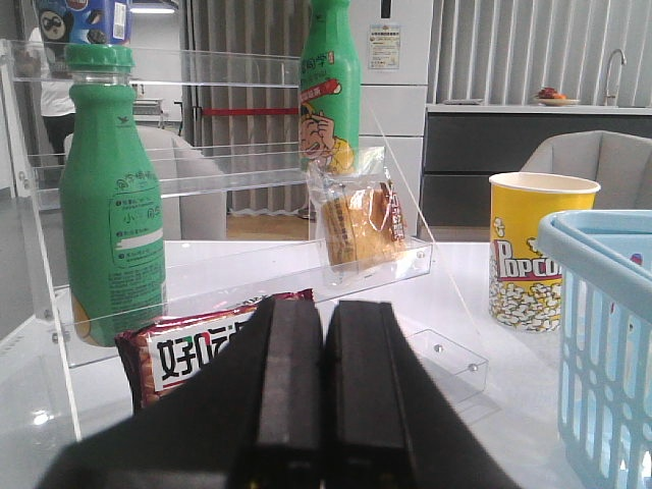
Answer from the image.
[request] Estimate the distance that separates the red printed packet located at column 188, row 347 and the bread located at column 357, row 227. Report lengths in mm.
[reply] about 203 mm
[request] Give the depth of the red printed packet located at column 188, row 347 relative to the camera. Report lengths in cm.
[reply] about 33.1 cm
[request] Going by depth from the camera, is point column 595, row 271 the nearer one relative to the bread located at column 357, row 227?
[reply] yes
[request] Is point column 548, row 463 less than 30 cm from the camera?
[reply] no
